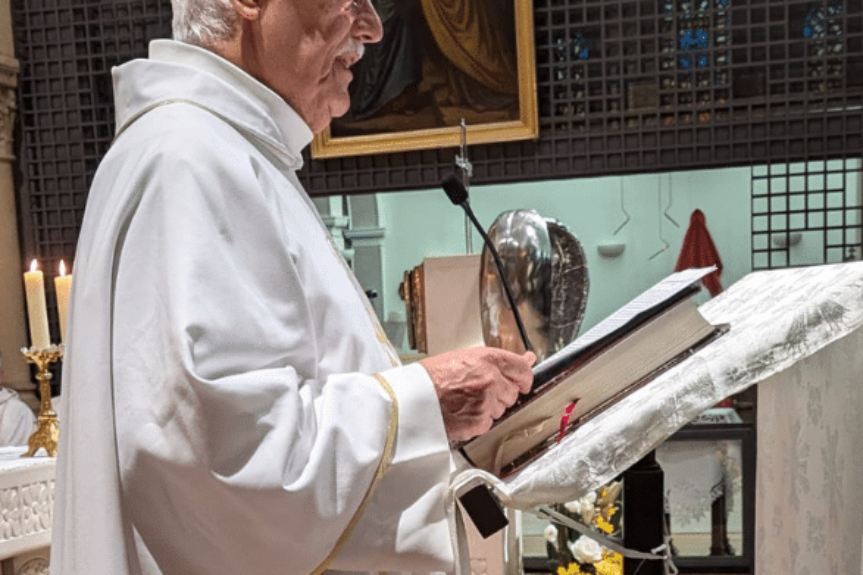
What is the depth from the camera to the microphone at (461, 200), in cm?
196.9
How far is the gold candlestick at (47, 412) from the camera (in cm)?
274.0
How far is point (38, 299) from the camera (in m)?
2.588
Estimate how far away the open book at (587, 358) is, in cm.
112.0
